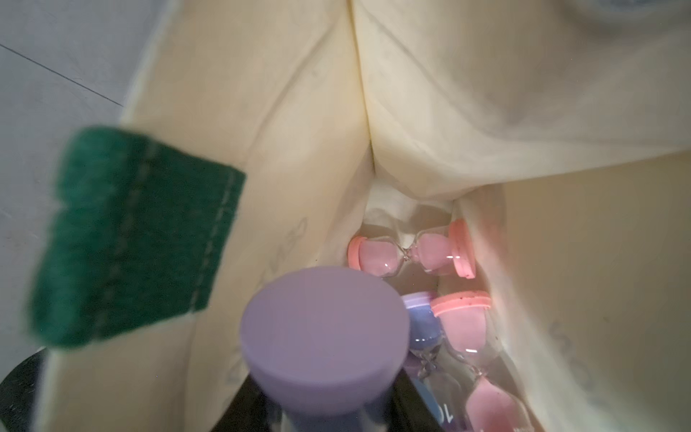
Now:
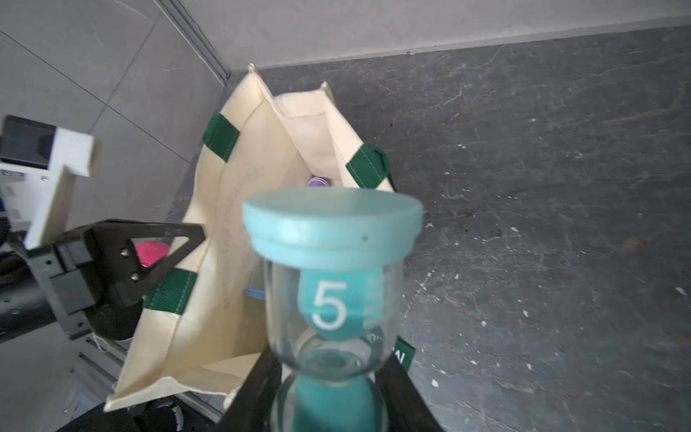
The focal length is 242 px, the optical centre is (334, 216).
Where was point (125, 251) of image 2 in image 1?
moved
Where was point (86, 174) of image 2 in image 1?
moved
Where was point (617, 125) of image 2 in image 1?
out of view
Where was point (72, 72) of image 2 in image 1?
out of view
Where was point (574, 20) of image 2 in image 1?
out of view
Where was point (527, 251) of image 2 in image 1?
out of view
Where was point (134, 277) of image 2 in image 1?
moved
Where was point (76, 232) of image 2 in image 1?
moved
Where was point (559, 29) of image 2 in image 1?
out of view
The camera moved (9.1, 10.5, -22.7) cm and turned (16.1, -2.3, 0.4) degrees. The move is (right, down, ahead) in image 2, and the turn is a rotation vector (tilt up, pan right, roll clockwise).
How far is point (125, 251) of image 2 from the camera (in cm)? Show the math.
Same point in image 1: it moved, so can't triangulate
Depth ≈ 20.0 cm
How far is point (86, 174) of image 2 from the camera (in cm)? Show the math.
Same point in image 1: it moved, so can't triangulate
Depth ≈ 18.6 cm
